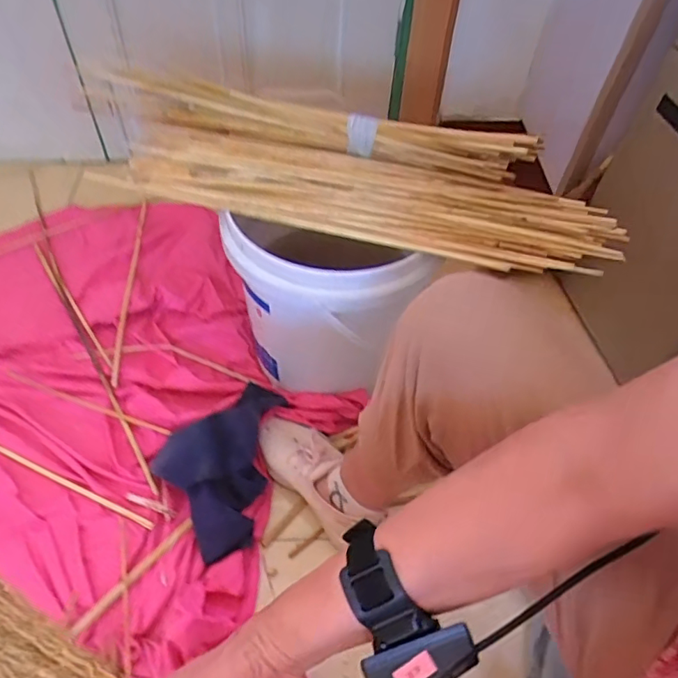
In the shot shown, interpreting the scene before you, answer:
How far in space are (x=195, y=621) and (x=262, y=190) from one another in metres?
0.489

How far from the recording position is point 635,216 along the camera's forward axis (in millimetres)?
826

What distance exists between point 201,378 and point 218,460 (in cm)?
17.3

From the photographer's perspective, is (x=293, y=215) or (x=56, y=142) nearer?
(x=293, y=215)

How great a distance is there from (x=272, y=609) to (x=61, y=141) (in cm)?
108.6

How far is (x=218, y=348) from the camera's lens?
876mm

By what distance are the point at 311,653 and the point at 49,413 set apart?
0.624 m

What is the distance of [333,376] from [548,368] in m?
0.426

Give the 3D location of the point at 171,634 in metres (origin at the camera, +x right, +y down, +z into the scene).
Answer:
(-0.180, 0.317, 0.585)

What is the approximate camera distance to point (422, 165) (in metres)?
0.672

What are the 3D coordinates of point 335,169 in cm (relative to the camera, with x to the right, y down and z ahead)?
(-0.4, -20.7, 66.7)

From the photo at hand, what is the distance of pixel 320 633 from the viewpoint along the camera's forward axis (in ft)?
1.156

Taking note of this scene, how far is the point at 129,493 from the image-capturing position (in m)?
0.754

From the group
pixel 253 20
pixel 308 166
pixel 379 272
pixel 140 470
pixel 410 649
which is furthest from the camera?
pixel 253 20

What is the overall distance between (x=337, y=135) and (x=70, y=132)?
0.707m

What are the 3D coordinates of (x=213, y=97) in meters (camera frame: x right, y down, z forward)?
(-0.156, -0.299, 0.676)

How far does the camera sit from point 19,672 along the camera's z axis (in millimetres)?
323

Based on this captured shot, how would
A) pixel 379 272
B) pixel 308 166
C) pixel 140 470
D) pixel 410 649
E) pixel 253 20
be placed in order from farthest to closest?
pixel 253 20
pixel 140 470
pixel 308 166
pixel 379 272
pixel 410 649

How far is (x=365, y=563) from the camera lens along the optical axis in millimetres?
345

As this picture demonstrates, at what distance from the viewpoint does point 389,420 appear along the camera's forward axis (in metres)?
0.481

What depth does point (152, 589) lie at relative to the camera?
673mm

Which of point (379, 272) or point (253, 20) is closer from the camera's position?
point (379, 272)

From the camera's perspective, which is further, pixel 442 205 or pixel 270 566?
pixel 270 566
